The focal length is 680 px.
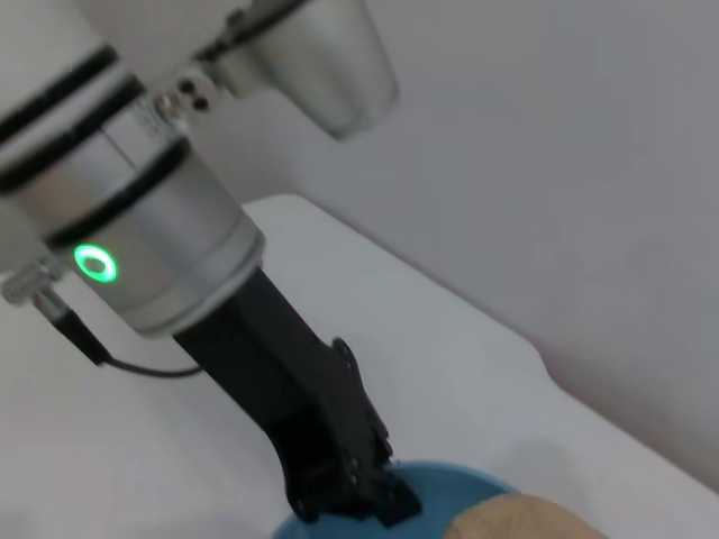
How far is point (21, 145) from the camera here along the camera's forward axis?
214 mm

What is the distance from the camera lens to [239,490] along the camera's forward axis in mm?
439

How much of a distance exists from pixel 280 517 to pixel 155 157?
0.876 ft

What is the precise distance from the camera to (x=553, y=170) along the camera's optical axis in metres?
0.47

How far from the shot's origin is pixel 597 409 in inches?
20.94

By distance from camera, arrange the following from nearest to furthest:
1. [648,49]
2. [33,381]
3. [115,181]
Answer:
[115,181]
[648,49]
[33,381]

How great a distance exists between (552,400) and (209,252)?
337 mm

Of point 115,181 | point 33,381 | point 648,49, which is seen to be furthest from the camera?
point 33,381

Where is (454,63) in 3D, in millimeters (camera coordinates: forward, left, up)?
(521, -67, 159)

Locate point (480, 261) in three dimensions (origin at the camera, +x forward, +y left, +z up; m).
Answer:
(0.585, -0.097, 0.009)

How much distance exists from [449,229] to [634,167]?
8.22 inches

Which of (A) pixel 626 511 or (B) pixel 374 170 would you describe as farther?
(B) pixel 374 170

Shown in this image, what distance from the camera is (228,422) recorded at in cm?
49.3

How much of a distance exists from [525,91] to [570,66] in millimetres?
43

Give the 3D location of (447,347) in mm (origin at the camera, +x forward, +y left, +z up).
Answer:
(563, -67, -63)

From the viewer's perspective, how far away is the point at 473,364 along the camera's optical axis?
543 mm

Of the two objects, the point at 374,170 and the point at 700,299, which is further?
the point at 374,170

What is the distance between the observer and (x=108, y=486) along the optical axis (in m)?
0.45

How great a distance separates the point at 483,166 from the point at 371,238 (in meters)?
0.22

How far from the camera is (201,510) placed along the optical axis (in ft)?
1.40

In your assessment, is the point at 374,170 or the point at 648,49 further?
the point at 374,170

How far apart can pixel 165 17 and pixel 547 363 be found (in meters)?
0.60

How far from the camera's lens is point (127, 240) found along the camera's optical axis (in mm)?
236
